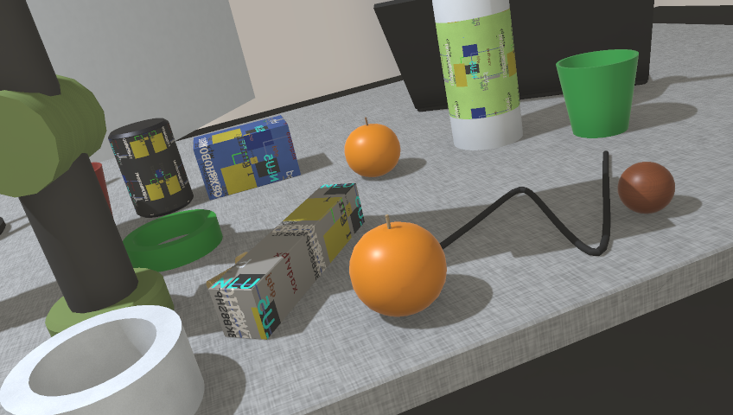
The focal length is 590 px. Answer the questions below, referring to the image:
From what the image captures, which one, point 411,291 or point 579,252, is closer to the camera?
point 411,291

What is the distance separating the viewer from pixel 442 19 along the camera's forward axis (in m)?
0.680

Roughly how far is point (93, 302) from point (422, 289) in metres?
0.250

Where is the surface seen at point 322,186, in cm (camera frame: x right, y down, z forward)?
(-4.3, -2.1, 58.1)

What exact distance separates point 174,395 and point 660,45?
40.60 inches

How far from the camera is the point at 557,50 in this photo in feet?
2.656

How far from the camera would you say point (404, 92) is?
3.699 ft

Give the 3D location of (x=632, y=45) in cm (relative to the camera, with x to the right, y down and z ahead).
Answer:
(35.5, -21.7, 78.5)

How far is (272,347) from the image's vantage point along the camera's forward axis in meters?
0.416

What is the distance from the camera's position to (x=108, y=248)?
0.443 meters

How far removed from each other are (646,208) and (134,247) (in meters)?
0.471

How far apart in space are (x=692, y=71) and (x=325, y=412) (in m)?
0.776

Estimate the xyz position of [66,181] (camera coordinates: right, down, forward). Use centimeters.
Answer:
(-21.2, -1.9, 41.5)

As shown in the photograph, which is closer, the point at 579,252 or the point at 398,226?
the point at 398,226

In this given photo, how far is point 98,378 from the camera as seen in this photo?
404 millimetres

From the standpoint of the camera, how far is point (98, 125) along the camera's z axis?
0.446 m

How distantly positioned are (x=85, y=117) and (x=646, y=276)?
0.413 metres

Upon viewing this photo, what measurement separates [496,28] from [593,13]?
0.555 ft

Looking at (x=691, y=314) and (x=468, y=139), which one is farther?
(x=691, y=314)

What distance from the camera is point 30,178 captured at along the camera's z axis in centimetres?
39.4

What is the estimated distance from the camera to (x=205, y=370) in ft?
1.334

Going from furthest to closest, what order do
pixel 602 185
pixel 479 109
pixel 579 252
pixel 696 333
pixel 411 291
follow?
pixel 696 333 > pixel 479 109 > pixel 602 185 > pixel 579 252 > pixel 411 291

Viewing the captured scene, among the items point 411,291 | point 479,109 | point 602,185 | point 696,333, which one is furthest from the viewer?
point 696,333
